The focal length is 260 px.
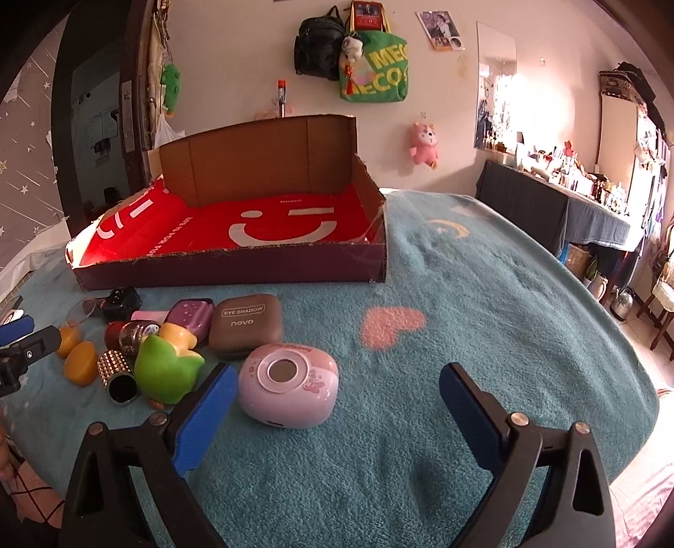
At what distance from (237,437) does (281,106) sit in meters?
1.244

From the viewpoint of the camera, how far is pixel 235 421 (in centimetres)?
11.5

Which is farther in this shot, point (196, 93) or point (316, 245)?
point (196, 93)

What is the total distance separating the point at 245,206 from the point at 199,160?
0.130m

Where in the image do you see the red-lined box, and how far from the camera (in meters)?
[236,264], 0.190 meters

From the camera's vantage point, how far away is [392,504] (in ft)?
0.266

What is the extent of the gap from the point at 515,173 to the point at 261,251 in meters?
1.326

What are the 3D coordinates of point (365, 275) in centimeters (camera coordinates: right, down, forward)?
(2.3, -1.4, 20.9)

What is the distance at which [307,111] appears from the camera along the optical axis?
103.1 cm

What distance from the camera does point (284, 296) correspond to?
20.0 cm

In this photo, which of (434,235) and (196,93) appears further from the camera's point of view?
(196,93)

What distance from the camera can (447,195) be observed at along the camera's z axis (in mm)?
465

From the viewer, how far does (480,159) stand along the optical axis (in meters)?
1.188

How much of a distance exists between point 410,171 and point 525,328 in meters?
1.291

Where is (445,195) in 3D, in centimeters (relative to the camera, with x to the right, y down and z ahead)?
(21.8, -19.7, 46.7)

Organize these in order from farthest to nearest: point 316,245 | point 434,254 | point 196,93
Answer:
1. point 196,93
2. point 434,254
3. point 316,245

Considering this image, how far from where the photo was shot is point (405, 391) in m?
0.130

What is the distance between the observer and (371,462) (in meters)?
0.099
